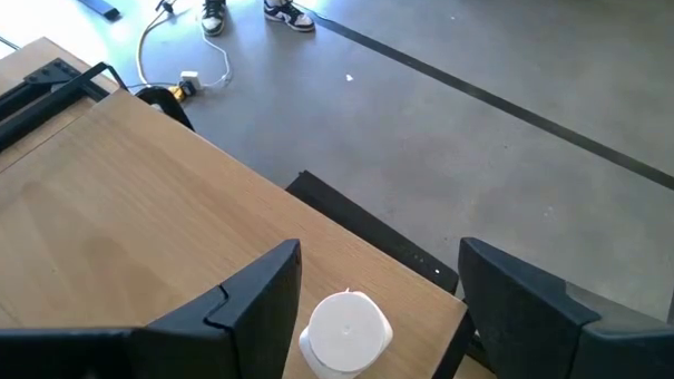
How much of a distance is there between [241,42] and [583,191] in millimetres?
1711

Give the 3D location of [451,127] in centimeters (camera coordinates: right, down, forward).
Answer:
(50.7, -27.2, 156.9)

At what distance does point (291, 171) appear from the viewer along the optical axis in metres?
1.449

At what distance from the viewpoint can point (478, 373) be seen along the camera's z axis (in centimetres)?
37.5

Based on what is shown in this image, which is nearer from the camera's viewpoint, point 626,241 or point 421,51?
point 626,241

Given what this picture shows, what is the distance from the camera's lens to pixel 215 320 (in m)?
0.060

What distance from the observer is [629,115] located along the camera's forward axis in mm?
1618

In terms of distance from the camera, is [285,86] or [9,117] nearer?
[9,117]

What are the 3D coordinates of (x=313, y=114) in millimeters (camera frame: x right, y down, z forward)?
(-101, -332, 1601)

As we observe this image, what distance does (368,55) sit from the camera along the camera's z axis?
179.7cm

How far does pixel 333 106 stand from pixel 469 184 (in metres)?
0.680

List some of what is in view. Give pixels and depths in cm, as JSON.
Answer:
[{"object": "white-capped bottle", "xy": [344, 331], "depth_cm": 18.1}]

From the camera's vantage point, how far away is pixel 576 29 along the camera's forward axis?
192.2 centimetres

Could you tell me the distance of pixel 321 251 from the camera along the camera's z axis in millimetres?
293

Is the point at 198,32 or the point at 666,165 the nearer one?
the point at 666,165

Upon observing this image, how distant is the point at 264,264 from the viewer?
0.085m

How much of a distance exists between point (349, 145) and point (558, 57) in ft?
4.068

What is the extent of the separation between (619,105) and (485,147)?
2.492 ft
